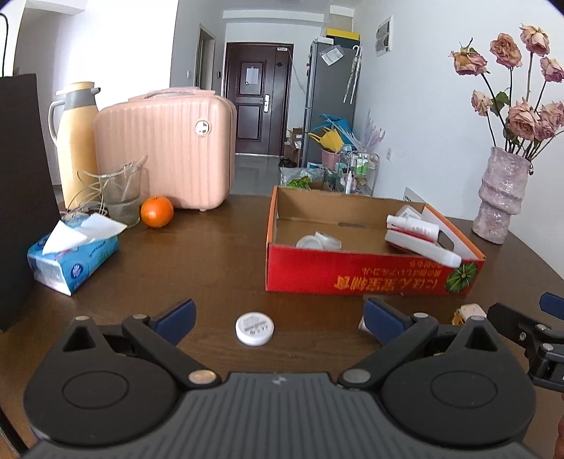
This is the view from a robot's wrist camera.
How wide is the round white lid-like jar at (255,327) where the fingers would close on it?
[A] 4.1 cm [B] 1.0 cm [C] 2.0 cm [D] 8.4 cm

A

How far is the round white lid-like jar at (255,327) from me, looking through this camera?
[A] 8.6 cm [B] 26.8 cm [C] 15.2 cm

B

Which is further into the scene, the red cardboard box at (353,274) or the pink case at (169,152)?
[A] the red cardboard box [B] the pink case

B

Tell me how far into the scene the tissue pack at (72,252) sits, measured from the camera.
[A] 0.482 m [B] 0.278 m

B

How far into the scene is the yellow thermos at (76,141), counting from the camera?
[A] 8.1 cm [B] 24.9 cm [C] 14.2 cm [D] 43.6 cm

D

